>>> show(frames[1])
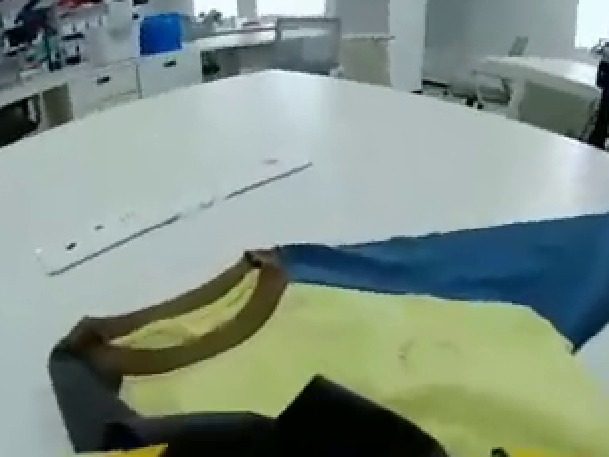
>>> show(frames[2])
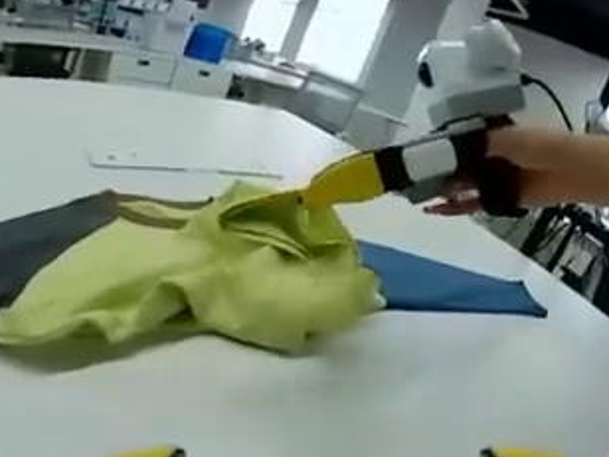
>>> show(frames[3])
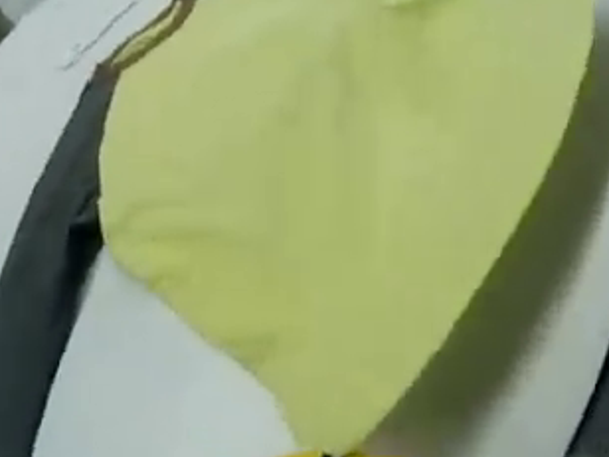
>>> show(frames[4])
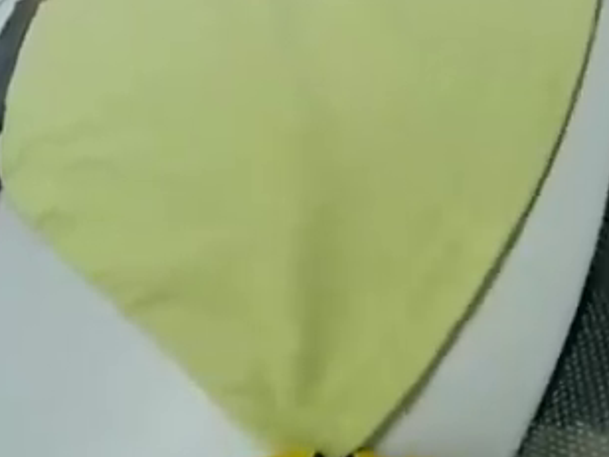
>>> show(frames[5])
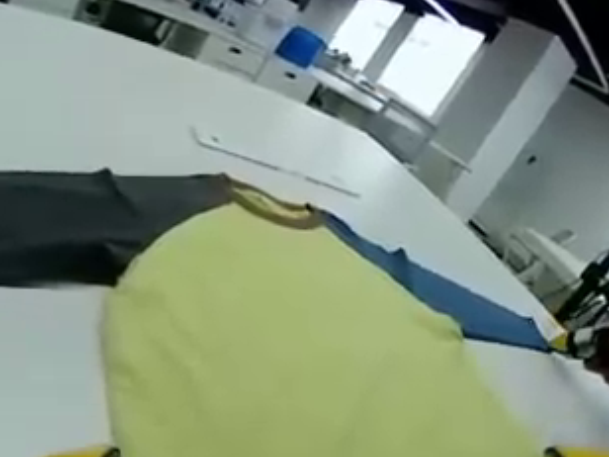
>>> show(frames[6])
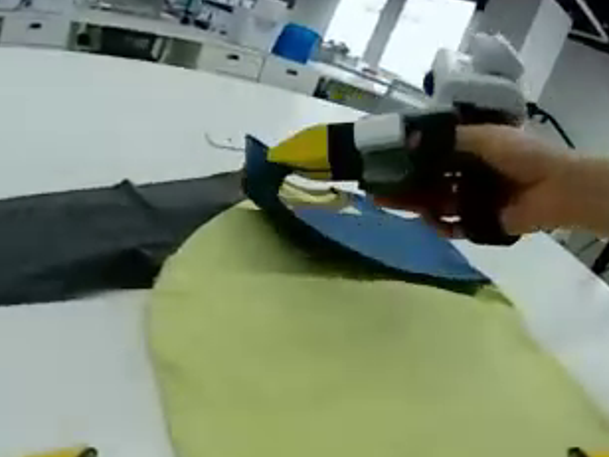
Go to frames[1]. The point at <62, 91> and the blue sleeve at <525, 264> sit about 239.2 centimetres from each other.
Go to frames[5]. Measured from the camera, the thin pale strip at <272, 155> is 63.5 centimetres away.
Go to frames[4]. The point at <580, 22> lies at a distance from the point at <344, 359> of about 19.8 centimetres.
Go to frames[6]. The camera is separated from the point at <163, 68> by 93.2 centimetres.
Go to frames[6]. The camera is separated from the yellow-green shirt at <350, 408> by 21.5 centimetres.
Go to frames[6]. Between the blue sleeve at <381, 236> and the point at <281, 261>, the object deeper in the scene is the blue sleeve at <381, 236>.
